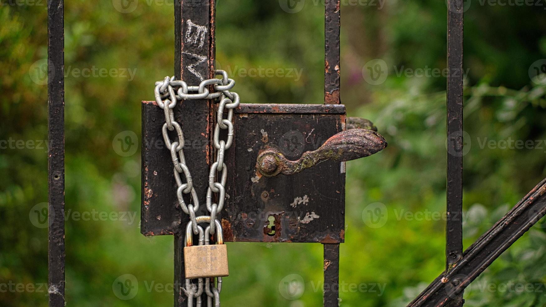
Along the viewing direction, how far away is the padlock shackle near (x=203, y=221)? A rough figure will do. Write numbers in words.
sixty-three centimetres

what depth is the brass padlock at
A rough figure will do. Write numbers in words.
sixty-two centimetres

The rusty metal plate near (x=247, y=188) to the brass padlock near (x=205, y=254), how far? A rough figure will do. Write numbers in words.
eight centimetres

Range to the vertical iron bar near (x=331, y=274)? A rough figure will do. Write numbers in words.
sixty-six centimetres

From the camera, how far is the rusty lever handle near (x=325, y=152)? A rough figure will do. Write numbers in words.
sixty-two centimetres

